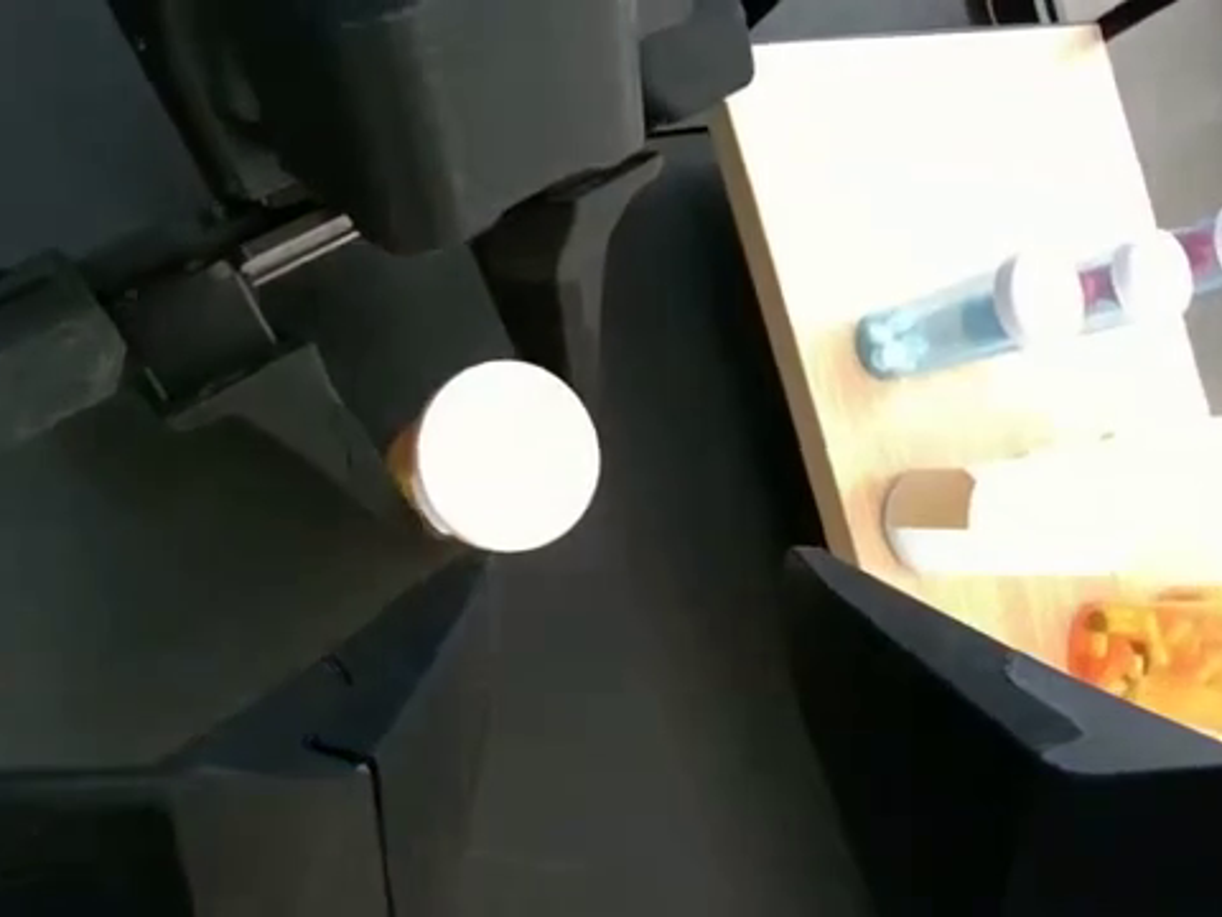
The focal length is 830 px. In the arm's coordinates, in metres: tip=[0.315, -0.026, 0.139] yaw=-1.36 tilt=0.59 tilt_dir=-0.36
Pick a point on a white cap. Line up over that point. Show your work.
White cap: pixel (505, 457)
Spot straight below the gripper: (448, 578)
Error right in the image ≈ 0.000 m
Error up in the image ≈ 0.029 m
Image right, in the arm's axes = (cos(yaw), sin(yaw)) = (cos(-1.36), sin(-1.36)) = (0.209, -0.978)
Image up, in the arm's axes = (-sin(yaw), cos(yaw)) = (0.978, 0.209)
Move = error right × image right + error up × image up = 0.000 × (0.209, -0.978) + 0.029 × (0.978, 0.209) = (0.028, 0.006) m
Goal = tip + move = (0.315, -0.026) + (0.028, 0.006) = (0.343, -0.020) m
Distance to move = √(0.028² + 0.006²) = 0.029 m
Lined up already (within 0.02 m)? 0.029 ≥ 0.02, so no
